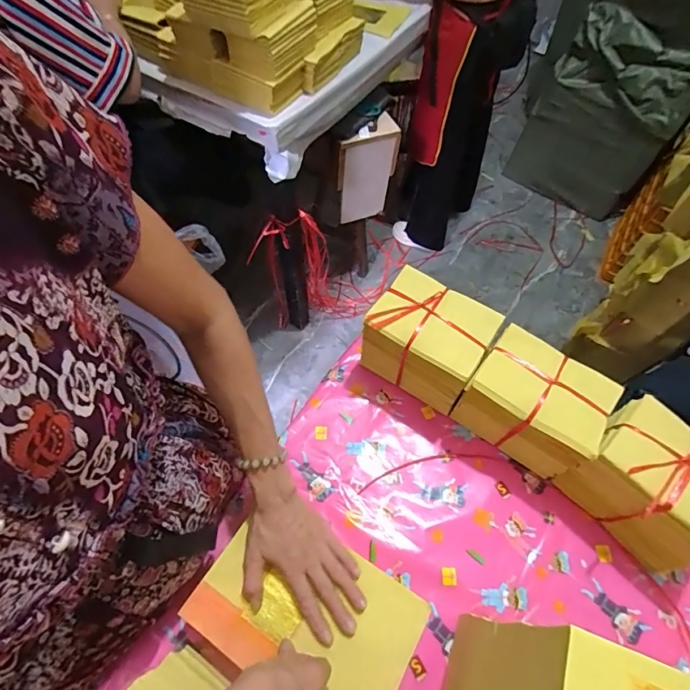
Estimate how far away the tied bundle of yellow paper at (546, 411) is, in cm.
60.5
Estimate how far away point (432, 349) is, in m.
0.588
